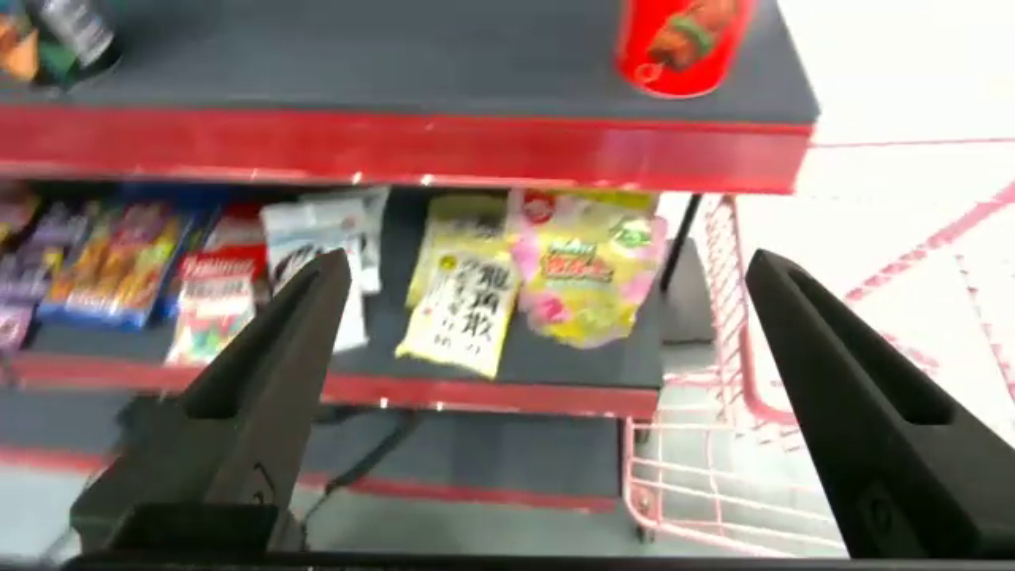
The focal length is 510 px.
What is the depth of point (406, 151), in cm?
30.1
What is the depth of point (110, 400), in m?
1.074
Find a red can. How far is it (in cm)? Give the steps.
Location: (682, 34)
Opposite edges: (619, 49), (738, 49)
Size in the image = 738 - 619 = 119 px
Actual size: about 6.3 cm
Depth = focal length * actual size / size in the image = 510 * 6.3 / 119 = 27.0 cm
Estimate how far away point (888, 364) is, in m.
0.088
